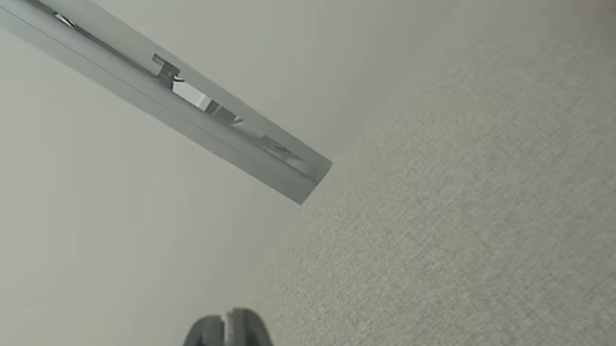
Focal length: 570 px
Looking at this photo, what's the depth of the point at [41, 110] in metres? -> roughly 0.656 metres
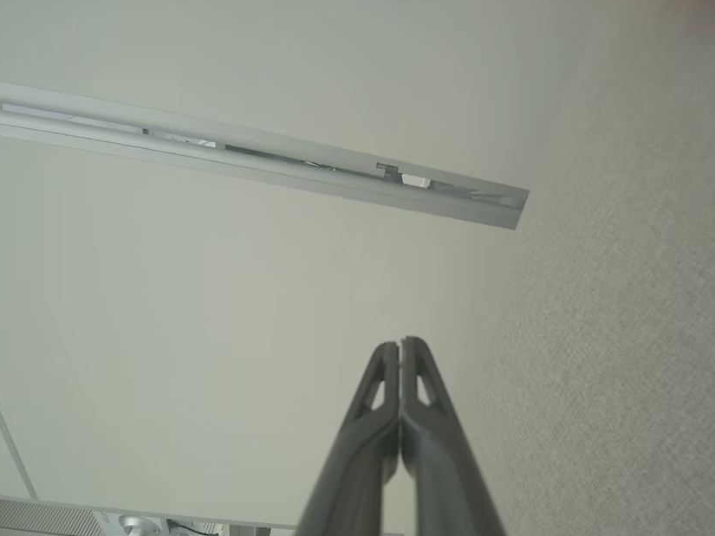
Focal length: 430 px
Looking at this photo, what's the depth of the point at [594, 195] in metres? -> roughly 0.311 metres
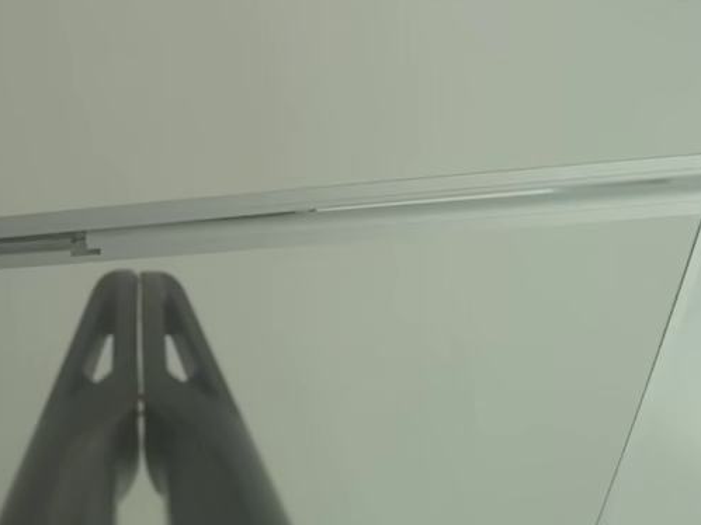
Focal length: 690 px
Looking at this photo, what's the depth of the point at [447, 454] in metres? -> roughly 1.047 metres
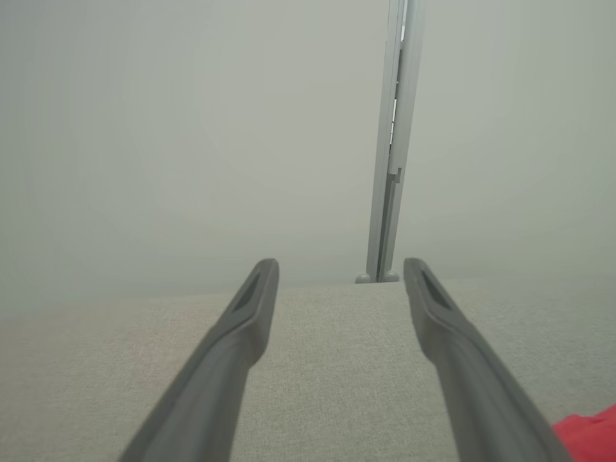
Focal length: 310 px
Looking at this photo, what's the depth of the point at [102, 70] in metres? -> roughly 0.586 metres
